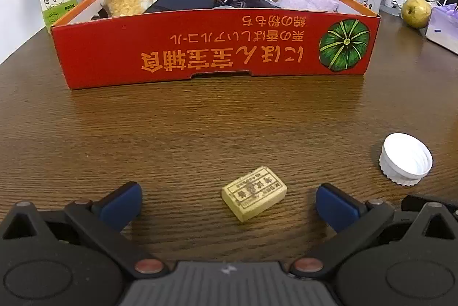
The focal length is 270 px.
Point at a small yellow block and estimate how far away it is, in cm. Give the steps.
Location: (254, 198)
Opposite edges: (244, 175), (265, 210)
Apparent span = √((265 - 244)² + (210 - 175)²) = 41 px
Real span ≈ 2.3 cm
Distance from the camera = focal length · real span / apparent span = 270 · 2.3 / 41 = 15.1 cm
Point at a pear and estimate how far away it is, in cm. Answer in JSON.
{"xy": [416, 11], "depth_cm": 43.1}
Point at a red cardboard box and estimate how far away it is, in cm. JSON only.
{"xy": [216, 49], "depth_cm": 24.1}
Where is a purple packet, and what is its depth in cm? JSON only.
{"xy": [450, 34], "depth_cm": 37.1}
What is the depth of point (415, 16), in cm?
43.7
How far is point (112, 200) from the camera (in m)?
0.109
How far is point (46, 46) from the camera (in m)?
0.357
